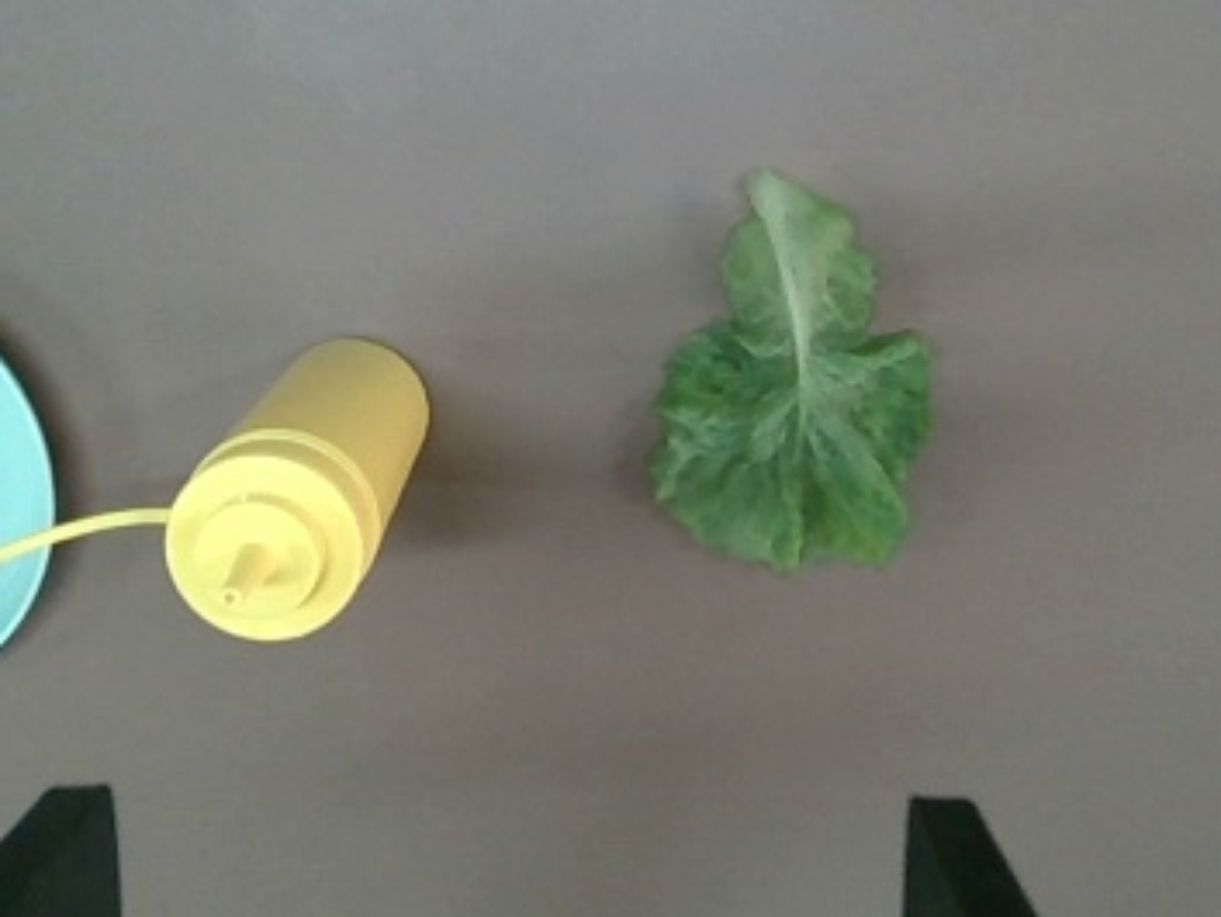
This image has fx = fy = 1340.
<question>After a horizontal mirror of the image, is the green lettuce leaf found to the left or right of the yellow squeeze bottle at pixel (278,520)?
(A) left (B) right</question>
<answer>A</answer>
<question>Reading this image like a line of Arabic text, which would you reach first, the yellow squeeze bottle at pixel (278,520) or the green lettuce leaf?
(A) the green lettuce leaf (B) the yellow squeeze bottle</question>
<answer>A</answer>
